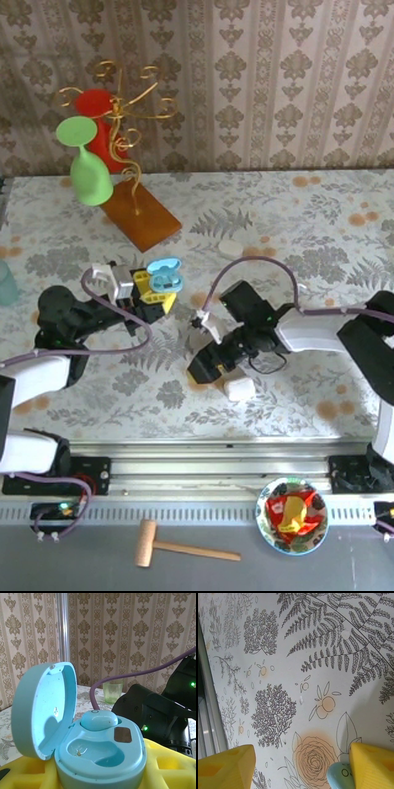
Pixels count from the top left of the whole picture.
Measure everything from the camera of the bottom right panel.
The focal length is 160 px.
### Sideways distance, fingertips to the tiny pale blue plastic earbud @ (340, 775)? Tell me briefly.
From here, 0.9 inches right.

